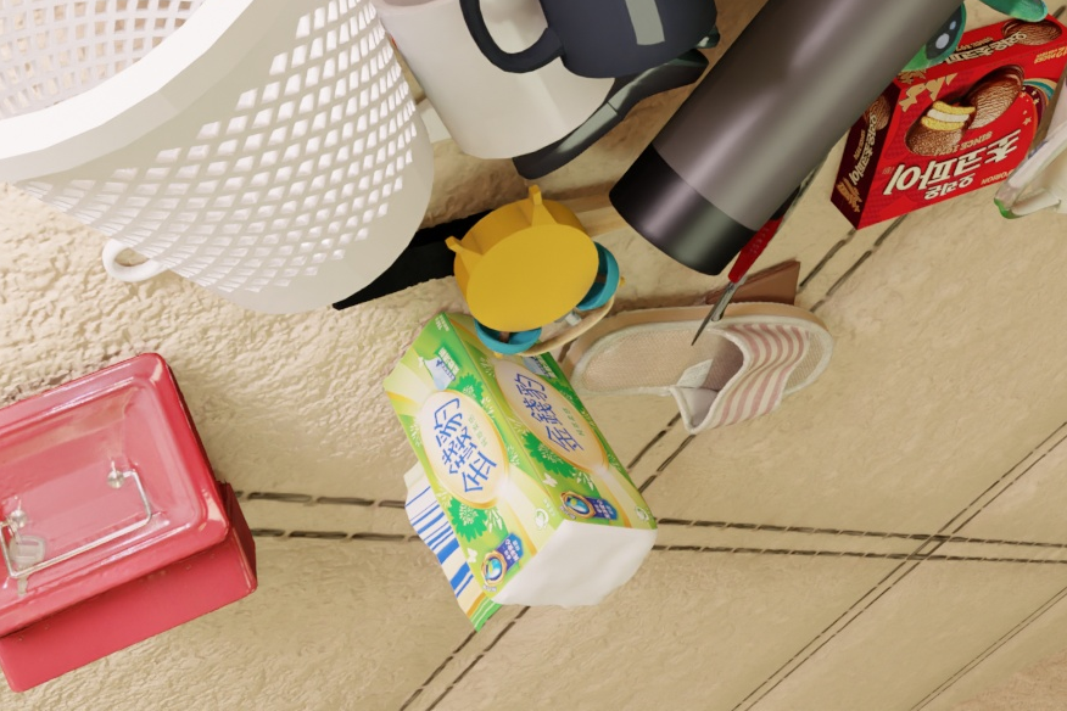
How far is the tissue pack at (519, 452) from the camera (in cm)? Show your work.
Edges: (424, 325), (595, 603)
True size across the view ≈ 22.0 cm
Size in the image = √((595 - 424)² + (603 - 325)²) = 326 px
Focal length ≈ 1120 px
Distance from the camera = focal length × true size / size in the image = 1120 × 22.0 / 326 = 75.6 cm
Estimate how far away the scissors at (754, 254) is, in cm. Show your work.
Edges: (811, 170), (695, 344)
True size across the view ≈ 14.1 cm
Size in the image = √((811 - 695)² + (344 - 170)²) = 209 px
Distance from the camera = focal length × true size / size in the image = 1120 × 14.1 / 209 = 75.6 cm
